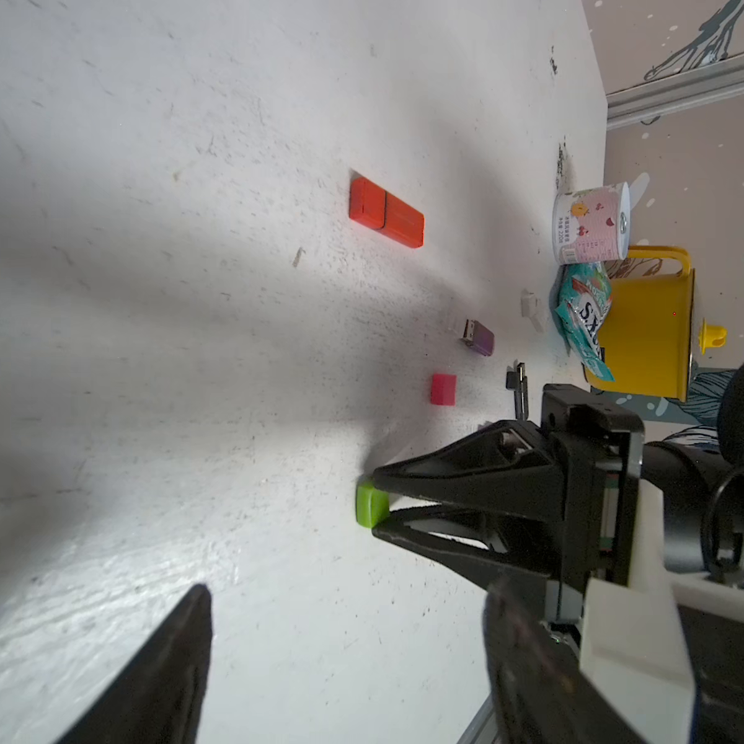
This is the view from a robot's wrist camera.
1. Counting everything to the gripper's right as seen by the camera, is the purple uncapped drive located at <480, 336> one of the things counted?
yes
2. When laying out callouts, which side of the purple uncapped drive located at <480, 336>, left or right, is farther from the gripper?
right
